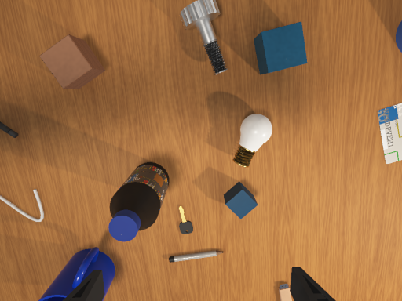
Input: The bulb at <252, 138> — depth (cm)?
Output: 34.4
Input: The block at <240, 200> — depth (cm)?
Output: 37.2
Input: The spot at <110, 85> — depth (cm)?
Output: 36.7
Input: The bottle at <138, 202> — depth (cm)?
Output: 28.6
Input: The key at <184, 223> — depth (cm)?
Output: 41.6
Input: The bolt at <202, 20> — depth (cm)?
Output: 31.5
